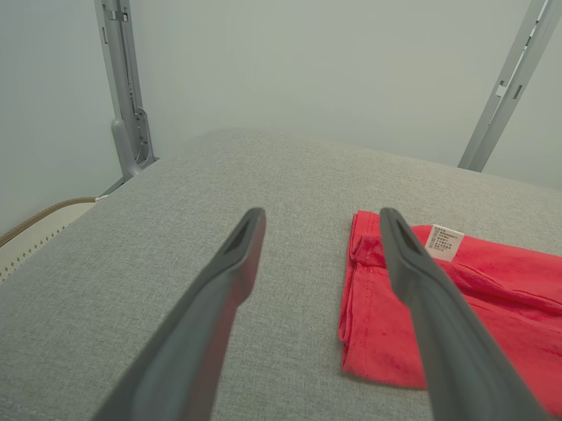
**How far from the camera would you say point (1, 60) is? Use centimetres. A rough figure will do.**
The depth is 47 cm.

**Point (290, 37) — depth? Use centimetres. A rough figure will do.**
Maybe 70 cm.

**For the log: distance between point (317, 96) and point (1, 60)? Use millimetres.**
The distance is about 627 mm.

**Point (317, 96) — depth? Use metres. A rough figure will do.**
About 0.76 m.

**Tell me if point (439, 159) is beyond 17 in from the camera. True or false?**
True

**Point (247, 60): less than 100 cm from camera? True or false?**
True

